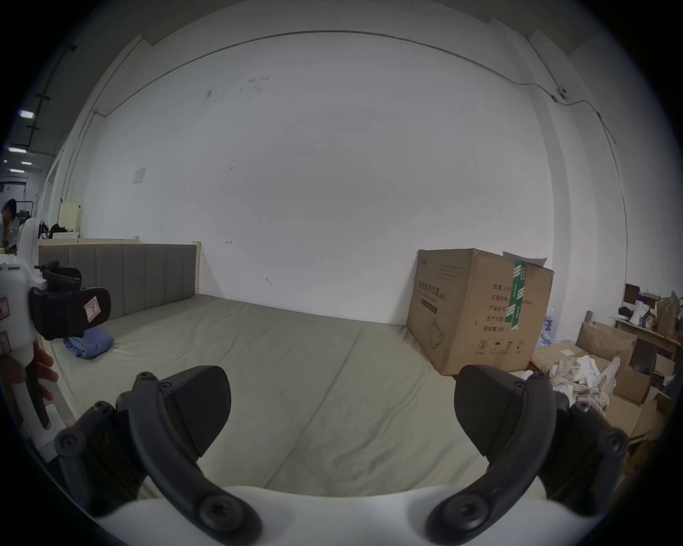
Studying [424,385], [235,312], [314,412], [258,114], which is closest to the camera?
[314,412]

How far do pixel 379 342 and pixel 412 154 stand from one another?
1.190m

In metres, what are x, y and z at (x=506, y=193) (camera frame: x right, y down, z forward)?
(1.268, -0.617, 1.137)

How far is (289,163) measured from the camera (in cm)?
118.2

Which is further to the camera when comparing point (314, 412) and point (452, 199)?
point (452, 199)

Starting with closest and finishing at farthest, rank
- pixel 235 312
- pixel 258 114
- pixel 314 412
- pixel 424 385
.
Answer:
1. pixel 314 412
2. pixel 424 385
3. pixel 235 312
4. pixel 258 114

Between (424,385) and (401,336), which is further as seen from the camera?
(401,336)

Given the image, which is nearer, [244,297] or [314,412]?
[314,412]

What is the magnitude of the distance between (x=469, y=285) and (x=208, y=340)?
100.8 cm

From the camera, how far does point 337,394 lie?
0.514 metres

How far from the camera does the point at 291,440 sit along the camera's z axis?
0.323m

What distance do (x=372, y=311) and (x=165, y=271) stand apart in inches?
51.83

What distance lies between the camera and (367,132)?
1147 millimetres

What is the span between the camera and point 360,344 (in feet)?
2.910

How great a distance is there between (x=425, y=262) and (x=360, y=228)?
0.438 metres

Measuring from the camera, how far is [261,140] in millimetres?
1166

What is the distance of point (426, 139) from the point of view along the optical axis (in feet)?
3.719

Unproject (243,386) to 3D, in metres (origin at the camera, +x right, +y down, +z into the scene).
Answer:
(-0.273, 0.317, 0.468)

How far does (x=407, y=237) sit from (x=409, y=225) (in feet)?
0.240

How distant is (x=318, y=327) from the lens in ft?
3.358

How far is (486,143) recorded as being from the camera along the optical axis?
1.102 metres

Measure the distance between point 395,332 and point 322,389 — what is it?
2.208 ft

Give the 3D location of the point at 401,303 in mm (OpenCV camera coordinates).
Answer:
(385, 195, 1249)
